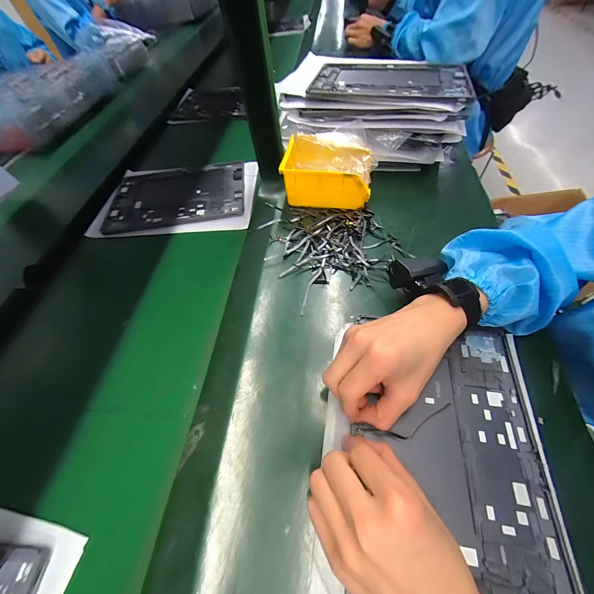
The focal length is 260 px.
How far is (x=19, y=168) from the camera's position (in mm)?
626

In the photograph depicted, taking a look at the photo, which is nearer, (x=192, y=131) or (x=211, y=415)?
(x=211, y=415)

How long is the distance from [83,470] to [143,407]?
84 millimetres

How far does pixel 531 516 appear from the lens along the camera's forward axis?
0.218 metres

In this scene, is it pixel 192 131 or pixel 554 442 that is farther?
pixel 192 131

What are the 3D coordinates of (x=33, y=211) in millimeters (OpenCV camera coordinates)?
(-674, -218, 665)

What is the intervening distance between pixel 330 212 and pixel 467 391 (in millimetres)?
312

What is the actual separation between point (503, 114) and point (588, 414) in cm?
99.8

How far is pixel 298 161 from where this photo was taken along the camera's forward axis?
0.438 meters

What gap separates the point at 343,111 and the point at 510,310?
1.264 ft

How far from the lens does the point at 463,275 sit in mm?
284

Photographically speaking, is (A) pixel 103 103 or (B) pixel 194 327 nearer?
(B) pixel 194 327

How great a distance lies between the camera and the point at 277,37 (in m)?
1.029

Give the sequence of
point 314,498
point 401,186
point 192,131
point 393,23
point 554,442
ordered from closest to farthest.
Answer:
point 314,498 < point 554,442 < point 401,186 < point 192,131 < point 393,23

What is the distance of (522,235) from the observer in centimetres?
26.5

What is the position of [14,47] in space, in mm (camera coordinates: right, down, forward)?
(-1078, -952, 994)

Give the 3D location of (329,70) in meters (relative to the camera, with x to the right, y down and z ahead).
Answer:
(0.062, -0.425, 0.489)

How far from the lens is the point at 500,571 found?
0.202 m

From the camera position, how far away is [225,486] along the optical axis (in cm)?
24.1

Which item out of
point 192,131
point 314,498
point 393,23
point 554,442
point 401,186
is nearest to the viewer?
point 314,498

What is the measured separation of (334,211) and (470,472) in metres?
0.373

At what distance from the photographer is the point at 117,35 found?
105.0 centimetres

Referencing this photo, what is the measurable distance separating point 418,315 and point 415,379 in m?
0.061
